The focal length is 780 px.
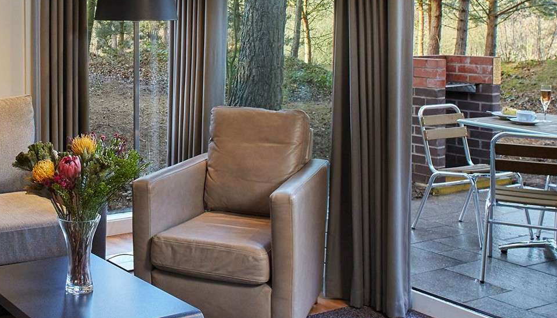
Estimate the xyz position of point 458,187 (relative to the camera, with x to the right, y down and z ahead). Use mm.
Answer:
(868, 136, 3769)

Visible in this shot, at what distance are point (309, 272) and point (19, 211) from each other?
144 centimetres

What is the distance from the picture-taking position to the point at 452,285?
12.3 feet

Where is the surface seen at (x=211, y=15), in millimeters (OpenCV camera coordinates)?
(-419, -902, 4920)

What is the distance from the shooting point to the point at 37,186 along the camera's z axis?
257 cm

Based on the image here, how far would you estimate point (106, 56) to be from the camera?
506 cm

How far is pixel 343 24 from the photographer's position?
3875mm

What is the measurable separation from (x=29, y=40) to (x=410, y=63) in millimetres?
2238

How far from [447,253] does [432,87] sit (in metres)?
0.83

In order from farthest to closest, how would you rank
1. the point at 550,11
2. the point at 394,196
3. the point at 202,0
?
the point at 202,0, the point at 394,196, the point at 550,11

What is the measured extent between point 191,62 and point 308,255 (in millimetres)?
1972

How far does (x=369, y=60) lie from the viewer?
3.75m

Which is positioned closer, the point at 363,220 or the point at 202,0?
the point at 363,220

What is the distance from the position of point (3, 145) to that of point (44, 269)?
4.16ft

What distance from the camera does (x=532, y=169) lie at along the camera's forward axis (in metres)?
3.49

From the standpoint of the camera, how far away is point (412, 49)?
12.1ft

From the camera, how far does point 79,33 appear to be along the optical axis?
4.63 m

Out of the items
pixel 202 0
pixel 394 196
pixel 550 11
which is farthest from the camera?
pixel 202 0

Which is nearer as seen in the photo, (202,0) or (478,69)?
(478,69)

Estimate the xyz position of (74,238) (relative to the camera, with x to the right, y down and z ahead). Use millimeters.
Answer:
(-697, 272, 2663)

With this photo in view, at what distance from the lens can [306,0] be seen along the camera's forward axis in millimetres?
4431

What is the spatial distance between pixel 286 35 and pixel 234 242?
67.6 inches

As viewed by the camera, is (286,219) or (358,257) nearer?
(286,219)
